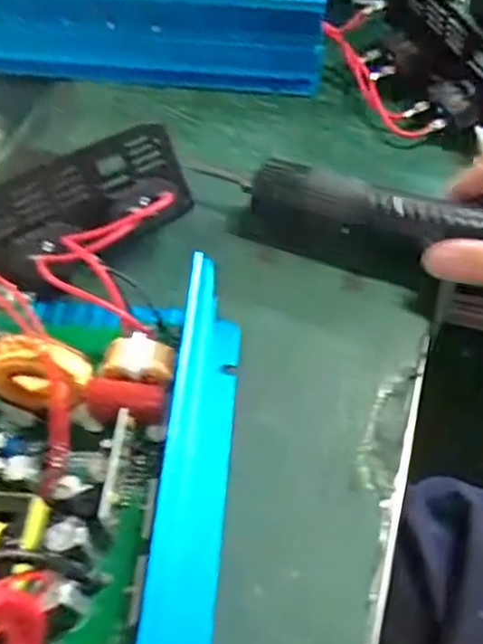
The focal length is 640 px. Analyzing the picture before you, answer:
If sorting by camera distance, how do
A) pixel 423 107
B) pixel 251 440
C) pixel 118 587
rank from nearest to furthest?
1. pixel 118 587
2. pixel 251 440
3. pixel 423 107

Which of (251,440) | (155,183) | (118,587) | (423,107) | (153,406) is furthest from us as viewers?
(423,107)

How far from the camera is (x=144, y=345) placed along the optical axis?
274 mm

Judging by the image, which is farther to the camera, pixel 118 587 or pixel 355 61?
pixel 355 61

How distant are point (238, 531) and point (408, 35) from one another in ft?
1.087

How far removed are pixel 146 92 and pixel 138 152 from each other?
9.5 centimetres

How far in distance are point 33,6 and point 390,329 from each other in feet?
1.032

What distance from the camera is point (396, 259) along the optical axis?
349mm

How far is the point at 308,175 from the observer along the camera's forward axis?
0.351 metres

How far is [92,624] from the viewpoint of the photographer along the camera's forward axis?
0.234m

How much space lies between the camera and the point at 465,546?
0.361 meters

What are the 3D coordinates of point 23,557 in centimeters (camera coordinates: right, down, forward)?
(-7.2, 7.8, 20.8)

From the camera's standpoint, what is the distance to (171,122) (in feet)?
1.381

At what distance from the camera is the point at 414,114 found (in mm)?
407

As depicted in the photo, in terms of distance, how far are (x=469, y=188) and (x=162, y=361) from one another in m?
0.191

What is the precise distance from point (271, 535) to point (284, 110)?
0.286 metres

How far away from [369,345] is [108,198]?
162 mm

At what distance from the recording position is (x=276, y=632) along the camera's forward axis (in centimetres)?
25.0

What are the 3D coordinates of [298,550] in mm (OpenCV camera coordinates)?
(25, 100, 271)

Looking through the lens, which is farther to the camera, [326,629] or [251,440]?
[251,440]

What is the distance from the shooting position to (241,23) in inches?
16.70

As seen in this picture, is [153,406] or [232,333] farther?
[232,333]

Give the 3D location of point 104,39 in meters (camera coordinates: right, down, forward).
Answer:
(-0.091, -0.188, 0.438)
